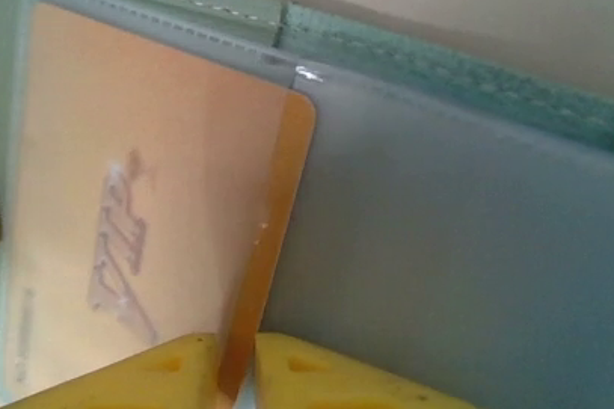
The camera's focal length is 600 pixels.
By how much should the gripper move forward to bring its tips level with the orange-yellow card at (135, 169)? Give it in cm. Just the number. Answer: 2
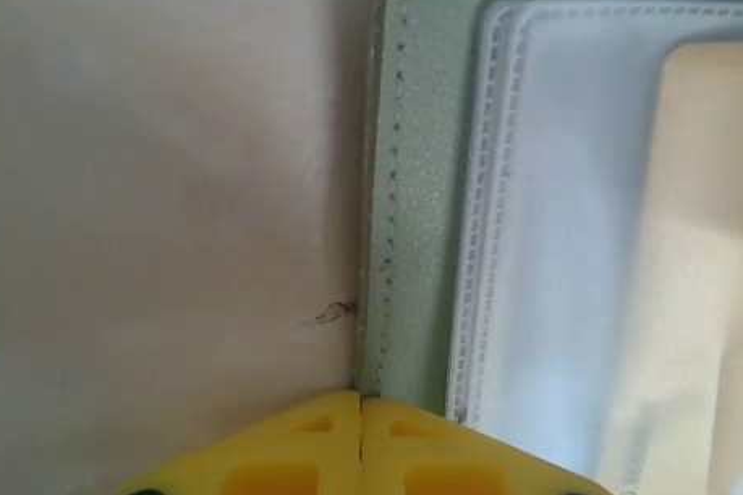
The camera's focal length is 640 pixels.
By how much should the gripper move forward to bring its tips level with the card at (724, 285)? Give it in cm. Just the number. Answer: 1
